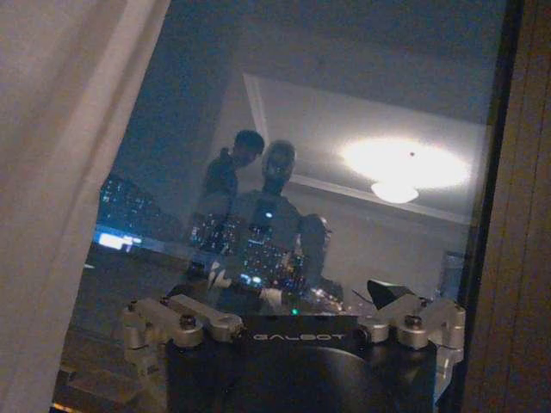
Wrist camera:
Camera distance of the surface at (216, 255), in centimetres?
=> The depth is 66.2 cm.
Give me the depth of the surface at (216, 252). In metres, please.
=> 0.665 m.
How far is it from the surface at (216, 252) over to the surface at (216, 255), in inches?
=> The distance is about 0.2 in.
